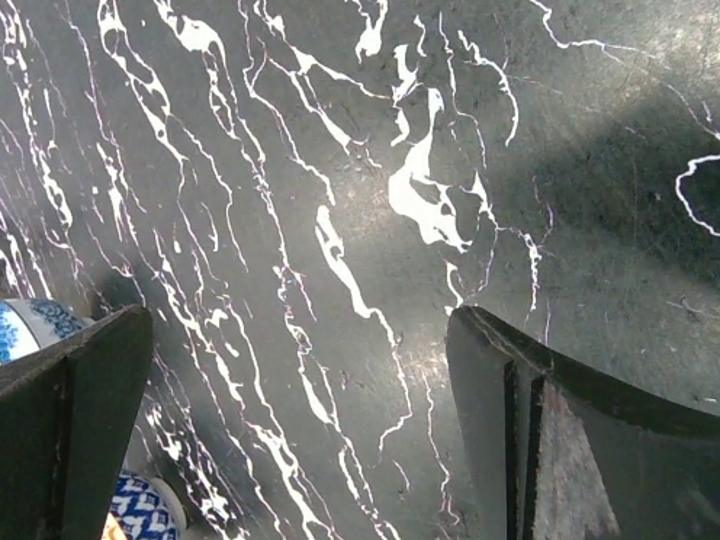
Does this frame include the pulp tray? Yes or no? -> No
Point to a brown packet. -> Not in frame
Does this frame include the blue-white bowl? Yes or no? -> Yes
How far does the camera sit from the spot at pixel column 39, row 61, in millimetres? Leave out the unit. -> 364
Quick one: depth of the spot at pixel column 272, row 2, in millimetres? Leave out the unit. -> 227
